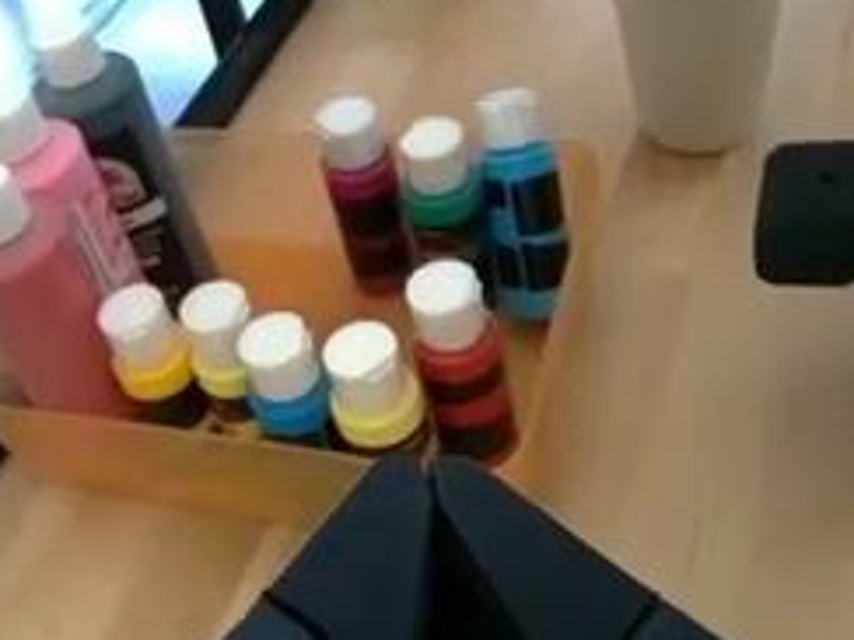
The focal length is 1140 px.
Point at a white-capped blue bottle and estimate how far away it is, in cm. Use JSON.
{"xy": [530, 250], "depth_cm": 49.3}
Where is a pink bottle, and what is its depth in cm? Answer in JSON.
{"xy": [15, 260], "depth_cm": 42.5}
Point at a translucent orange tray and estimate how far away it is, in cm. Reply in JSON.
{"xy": [274, 484], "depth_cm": 44.6}
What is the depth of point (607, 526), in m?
0.44
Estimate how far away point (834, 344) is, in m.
0.48
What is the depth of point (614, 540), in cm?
43.8
